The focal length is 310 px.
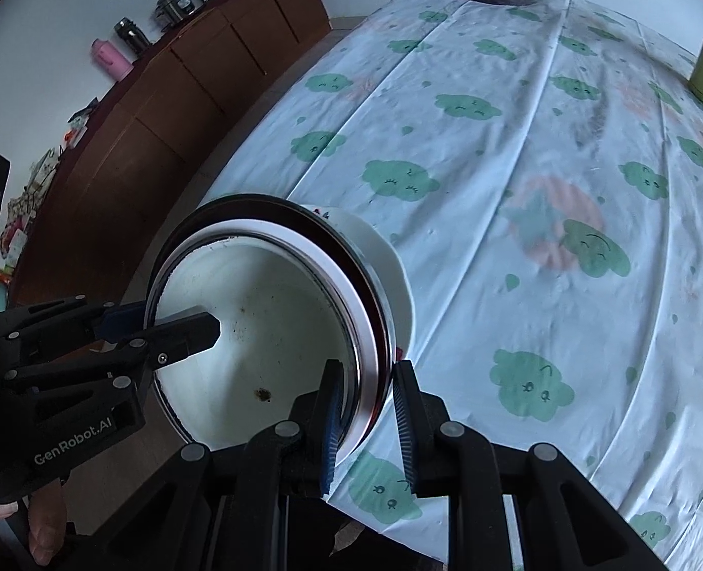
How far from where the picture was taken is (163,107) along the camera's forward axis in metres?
1.28

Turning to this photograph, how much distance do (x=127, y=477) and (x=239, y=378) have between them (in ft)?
6.03

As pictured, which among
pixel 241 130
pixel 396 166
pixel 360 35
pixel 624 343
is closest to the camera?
pixel 624 343

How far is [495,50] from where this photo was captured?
0.961 feet

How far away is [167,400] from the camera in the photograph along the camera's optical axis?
133 millimetres

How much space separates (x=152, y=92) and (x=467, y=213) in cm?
179.2

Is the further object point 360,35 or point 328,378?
point 360,35

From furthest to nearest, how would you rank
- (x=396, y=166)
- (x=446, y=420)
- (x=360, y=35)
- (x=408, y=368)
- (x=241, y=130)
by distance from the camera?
(x=241, y=130) → (x=360, y=35) → (x=396, y=166) → (x=408, y=368) → (x=446, y=420)

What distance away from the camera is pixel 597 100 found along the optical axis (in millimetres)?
228

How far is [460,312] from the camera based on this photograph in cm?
21.4

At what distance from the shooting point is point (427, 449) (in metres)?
0.07

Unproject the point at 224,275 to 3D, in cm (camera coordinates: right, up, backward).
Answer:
(-5.8, 0.4, -13.5)

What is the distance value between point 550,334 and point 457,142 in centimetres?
19.1

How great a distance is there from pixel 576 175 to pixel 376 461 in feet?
0.96

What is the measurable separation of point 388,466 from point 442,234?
181 millimetres

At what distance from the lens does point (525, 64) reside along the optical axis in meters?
0.27

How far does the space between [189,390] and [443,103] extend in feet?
1.12

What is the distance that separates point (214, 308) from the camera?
14.5cm

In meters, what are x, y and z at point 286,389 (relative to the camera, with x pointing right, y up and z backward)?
(-0.032, -0.050, -0.143)

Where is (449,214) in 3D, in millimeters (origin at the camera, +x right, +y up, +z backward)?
(79, 58, -239)

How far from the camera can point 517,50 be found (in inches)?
11.16

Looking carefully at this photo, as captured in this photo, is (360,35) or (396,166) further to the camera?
(360,35)

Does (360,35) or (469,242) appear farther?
(360,35)
